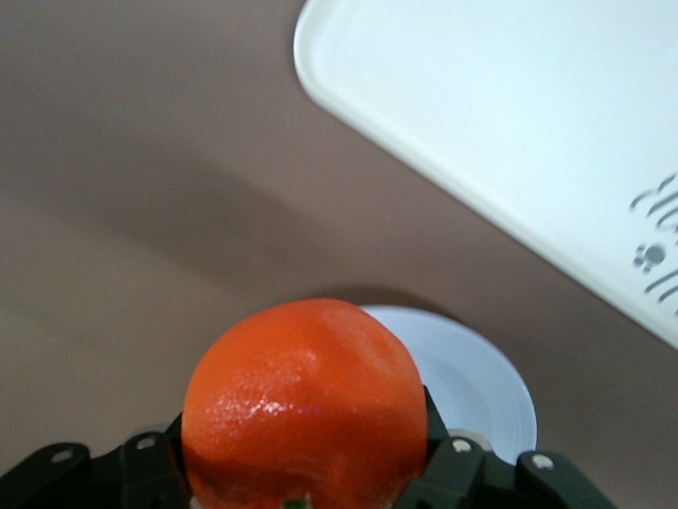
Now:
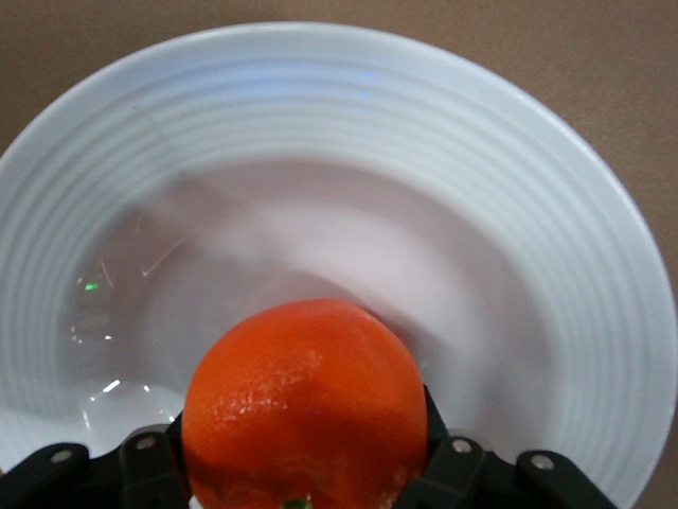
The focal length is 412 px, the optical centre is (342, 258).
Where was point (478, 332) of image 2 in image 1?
[456, 393]
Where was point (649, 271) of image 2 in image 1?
[513, 374]
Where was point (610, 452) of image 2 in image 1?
[516, 442]
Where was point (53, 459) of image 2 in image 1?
on the gripper
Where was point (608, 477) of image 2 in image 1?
[516, 453]
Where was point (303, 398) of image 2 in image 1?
moved
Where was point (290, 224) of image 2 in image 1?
hidden
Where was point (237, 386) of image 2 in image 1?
moved
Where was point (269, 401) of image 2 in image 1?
moved
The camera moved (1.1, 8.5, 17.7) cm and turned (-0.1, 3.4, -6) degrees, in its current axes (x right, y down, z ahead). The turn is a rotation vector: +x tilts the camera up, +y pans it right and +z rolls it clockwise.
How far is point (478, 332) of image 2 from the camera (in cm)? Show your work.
In image 1: (456, 393)
Lens distortion: small
With the camera's turn undone = (456, 393) rotated by (0.1, -3.4, 6) degrees = (416, 400)
Shift in y = 400 - 332 = 68 px
Pixels from centre = 400 - 258 = 142 px
Depth = (focal length × move down - pixels from centre × move ahead) / shift = (412 × 8.5 - 142 × 17.7) / 68 = (3502 - 2513.4) / 68 = 988.6 / 68 = 14.5 cm
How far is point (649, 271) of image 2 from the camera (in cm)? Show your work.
In image 1: (513, 374)
Lens distortion: small
With the camera's turn undone = (513, 374) rotated by (0.1, -3.4, 6) degrees = (472, 386)
Shift in x = 472 - 649 = -177 px
Pixels from centre = 472 - 342 = 130 px
Depth = (focal length × move right - pixels from centre × move ahead) / shift = (412 × 1.1 - 130 × 17.7) / (-177) = (453.2 - 2301) / (-177) = -1847.8 / (-177) = 10.4 cm
